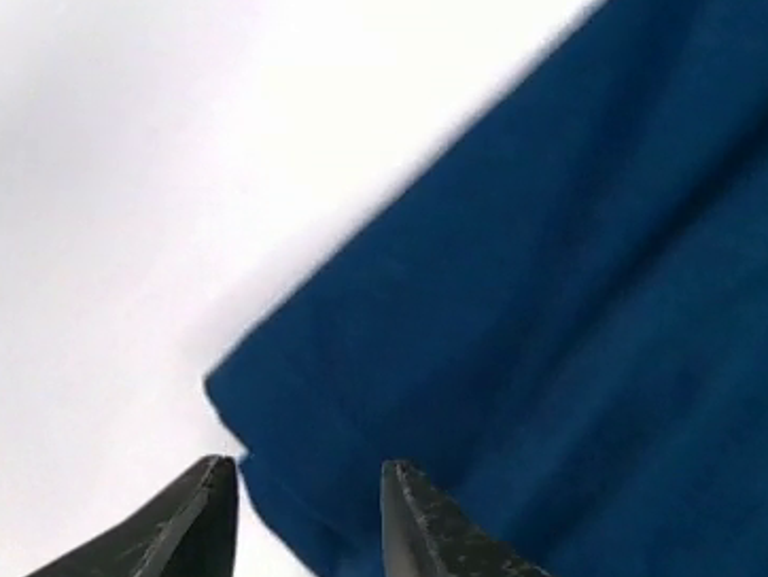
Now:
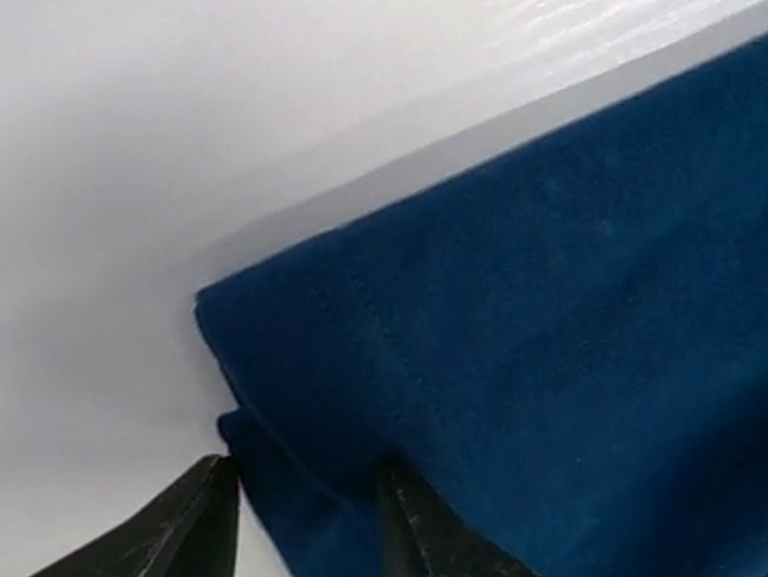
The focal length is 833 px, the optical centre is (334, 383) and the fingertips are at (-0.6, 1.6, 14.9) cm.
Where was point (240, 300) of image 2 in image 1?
[246, 363]
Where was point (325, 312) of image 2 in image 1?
[321, 362]
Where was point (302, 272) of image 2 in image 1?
[296, 325]
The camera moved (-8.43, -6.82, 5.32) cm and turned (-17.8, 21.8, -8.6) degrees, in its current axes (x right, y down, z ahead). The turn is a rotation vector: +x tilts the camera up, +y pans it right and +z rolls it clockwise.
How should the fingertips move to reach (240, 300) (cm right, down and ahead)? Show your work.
In image 1: (246, 363)
Lens distortion: small
Without the rotation = (246, 363) rotated by (17.8, -21.8, 8.6) degrees = (-98, 27)
Disparity in x = -98 − 240 = -338 px
Pixels from centre = -98 − 334 = -432 px
Depth = (focal length × move right − pixels from centre × move ahead) / disparity = (833 × (-8.43) − (-432) × 5.32) / (-338) = (-7022.19 − (-2298.24)) / (-338) = -4723.95 / (-338) = 14.0 cm
Right of the camera = (x − centre x) × depth / focal length = (240 − 334) × 14.0 / 833 = -1.6 cm
Down from the camera = (y − centre y) × depth / focal length = (300 − 383) × 14.0 / 833 = -1.4 cm
Offset = (right, down, depth) − fingertips = (-1.6, -1.4, 14.0) − (-0.6, 1.6, 14.9) = (-1.0, -3.0, -0.9) cm
Between the fingers? no
